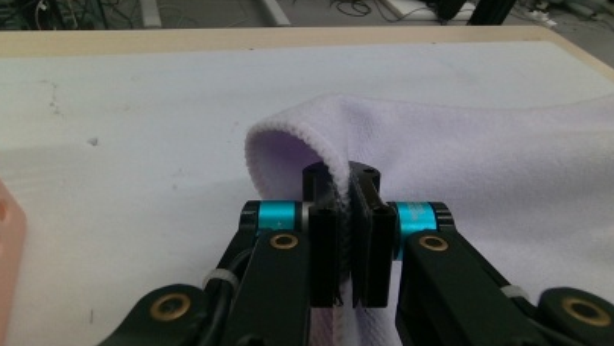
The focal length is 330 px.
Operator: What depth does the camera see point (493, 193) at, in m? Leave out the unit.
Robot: 0.164
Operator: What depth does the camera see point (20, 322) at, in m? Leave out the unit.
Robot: 0.127
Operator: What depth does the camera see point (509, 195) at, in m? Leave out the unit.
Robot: 0.166
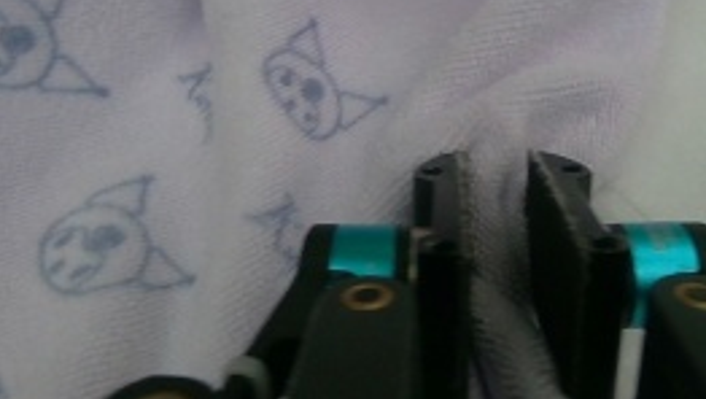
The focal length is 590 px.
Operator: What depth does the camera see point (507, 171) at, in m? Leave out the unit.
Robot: 0.102
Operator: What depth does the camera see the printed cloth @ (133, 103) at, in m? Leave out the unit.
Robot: 0.147
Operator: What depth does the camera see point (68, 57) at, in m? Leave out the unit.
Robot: 0.155
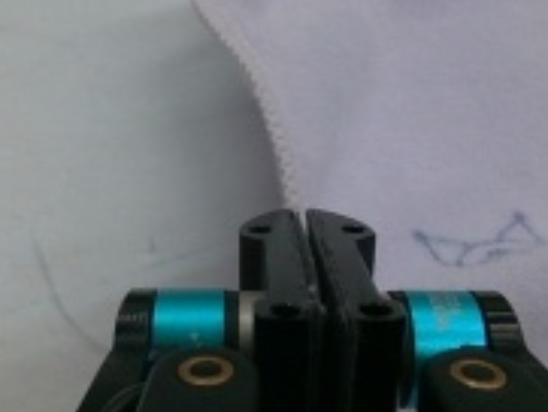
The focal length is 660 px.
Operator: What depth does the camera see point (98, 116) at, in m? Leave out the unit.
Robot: 0.155
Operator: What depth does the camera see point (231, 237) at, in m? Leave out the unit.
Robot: 0.142
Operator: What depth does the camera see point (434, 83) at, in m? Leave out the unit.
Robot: 0.171
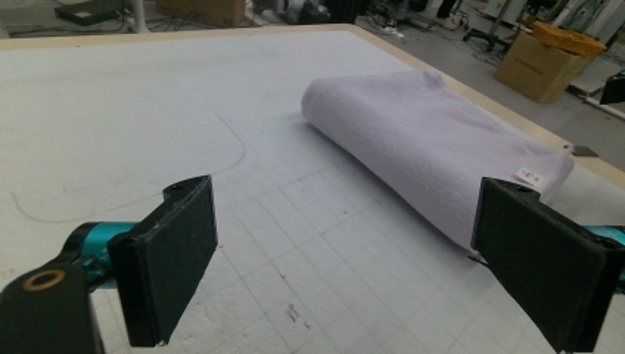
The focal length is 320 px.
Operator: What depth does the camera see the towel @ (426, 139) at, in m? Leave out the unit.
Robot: 0.251
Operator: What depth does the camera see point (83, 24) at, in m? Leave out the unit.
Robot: 1.749
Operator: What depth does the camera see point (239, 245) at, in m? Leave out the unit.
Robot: 0.190
